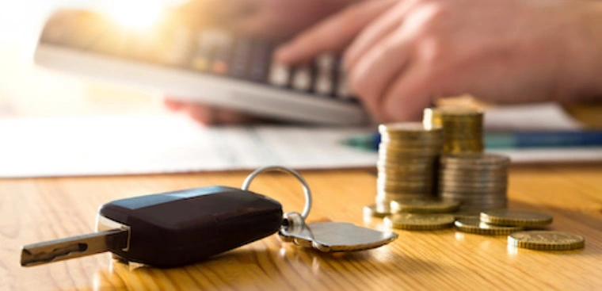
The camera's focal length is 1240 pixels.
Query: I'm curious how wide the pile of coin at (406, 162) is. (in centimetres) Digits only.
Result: 2.0
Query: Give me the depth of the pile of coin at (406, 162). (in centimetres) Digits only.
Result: 42.0
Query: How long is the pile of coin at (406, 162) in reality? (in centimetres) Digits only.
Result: 3.2
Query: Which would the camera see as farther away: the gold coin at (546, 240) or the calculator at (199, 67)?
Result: calculator
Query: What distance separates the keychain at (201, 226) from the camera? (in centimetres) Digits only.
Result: 32.9
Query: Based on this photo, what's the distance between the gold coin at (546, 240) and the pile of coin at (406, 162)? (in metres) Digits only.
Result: 0.077
